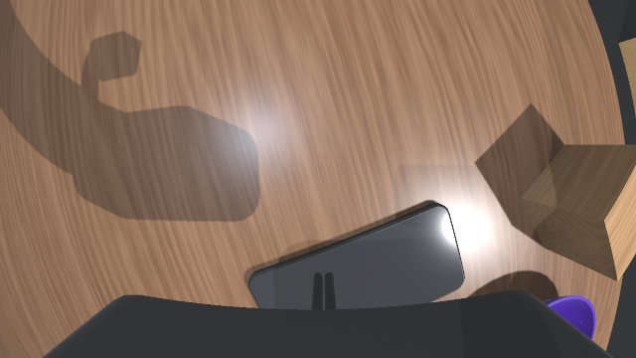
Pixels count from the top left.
How far apart are the phone at (372, 267) and the surface at (321, 166) in real space, point to point? Round it. Say it as you would aloud.
Answer:
Seven centimetres.
From the surface at (363, 242), how far is the block at (587, 206)? Round it. Say it as you would aloud.
Answer:
Fifteen centimetres.
Looking at this photo, what's the depth of the block at (587, 206)? Round it. Say it as you would aloud.
Answer:
Thirteen centimetres.
